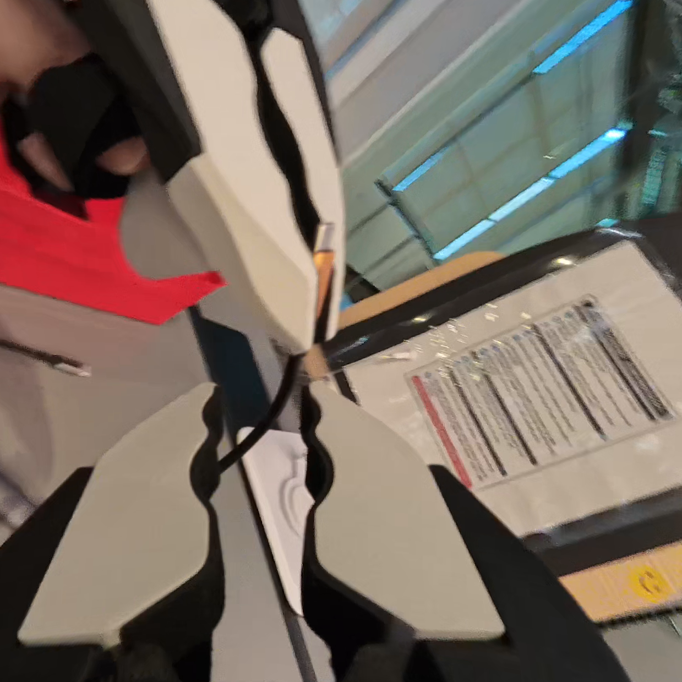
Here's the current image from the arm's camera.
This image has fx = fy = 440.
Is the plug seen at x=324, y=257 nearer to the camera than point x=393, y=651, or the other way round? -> point x=393, y=651
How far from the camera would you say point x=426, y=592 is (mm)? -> 66 mm
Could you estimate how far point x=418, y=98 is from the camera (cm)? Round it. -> 322 cm
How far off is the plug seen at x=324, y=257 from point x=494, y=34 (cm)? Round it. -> 380 cm
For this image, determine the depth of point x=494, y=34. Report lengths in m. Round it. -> 3.35 m
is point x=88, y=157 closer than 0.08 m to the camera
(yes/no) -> no
